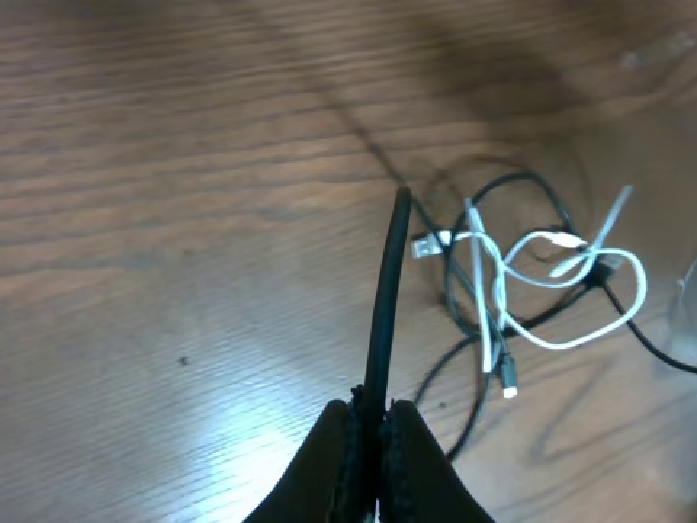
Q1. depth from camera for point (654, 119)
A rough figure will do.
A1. About 37 cm

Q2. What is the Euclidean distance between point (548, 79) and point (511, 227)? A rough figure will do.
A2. About 11 cm

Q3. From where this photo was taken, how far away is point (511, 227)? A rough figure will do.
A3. About 34 cm

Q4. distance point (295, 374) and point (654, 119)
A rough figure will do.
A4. About 35 cm

